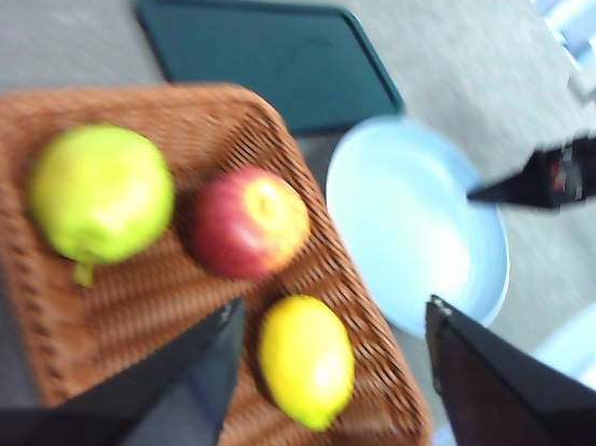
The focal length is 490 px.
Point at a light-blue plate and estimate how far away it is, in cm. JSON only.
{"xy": [418, 240], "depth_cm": 48.9}
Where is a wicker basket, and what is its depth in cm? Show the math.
Pixel: (83, 334)
Edge pixels: (7, 287), (358, 276)
Size in pixels = sqrt((358 - 7)**2 + (287 - 276)**2) = 351 px
True size ~ 20.2 cm
Depth = focal length * true size / size in pixels = 490 * 20.2 / 351 = 28.2 cm
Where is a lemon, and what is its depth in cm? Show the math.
Pixel: (307, 356)
Edge pixels: (307, 295), (307, 425)
Size in pixels = 425 - 295 = 130 px
True size ~ 8.0 cm
Depth = focal length * true size / size in pixels = 490 * 8.0 / 130 = 30.2 cm
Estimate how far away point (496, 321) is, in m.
0.498
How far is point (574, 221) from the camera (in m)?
0.675
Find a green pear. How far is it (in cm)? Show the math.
Pixel: (102, 195)
Edge pixels: (41, 231), (159, 152)
Size in pixels = sqrt((159 - 41)**2 + (231 - 152)**2) = 142 px
True size ~ 7.7 cm
Depth = focal length * true size / size in pixels = 490 * 7.7 / 142 = 26.6 cm
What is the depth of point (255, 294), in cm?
35.6
